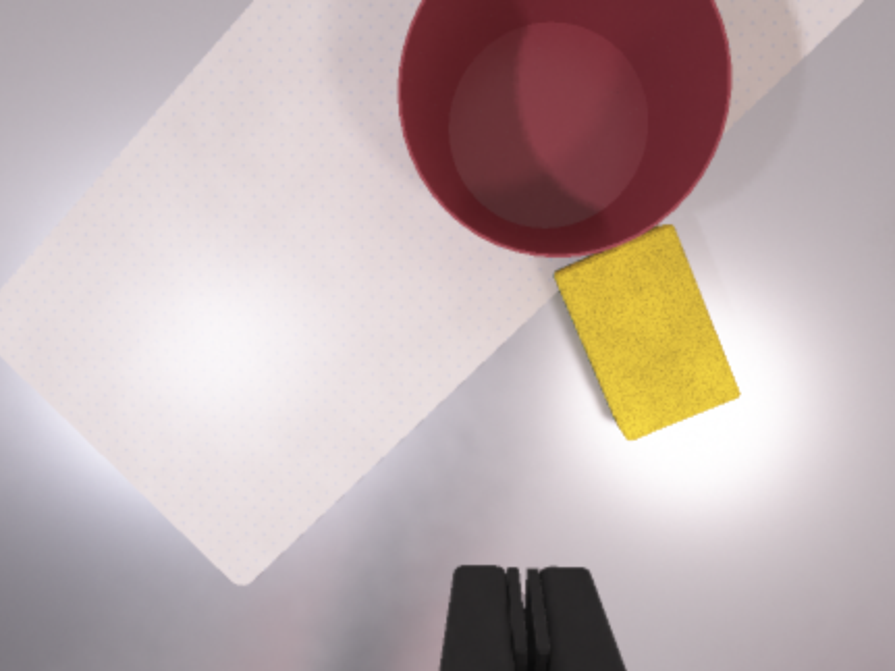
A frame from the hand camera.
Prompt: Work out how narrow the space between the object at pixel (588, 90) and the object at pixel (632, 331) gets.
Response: Approx. 11 millimetres

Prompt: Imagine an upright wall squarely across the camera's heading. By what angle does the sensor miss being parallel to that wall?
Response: Approx. 82°

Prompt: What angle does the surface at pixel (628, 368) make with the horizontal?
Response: Approx. 0°

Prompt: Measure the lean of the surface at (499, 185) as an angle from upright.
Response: Approx. 90°

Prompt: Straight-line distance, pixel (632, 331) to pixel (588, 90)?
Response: Approx. 138 millimetres

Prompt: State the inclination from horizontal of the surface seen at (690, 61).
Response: Approx. 83°

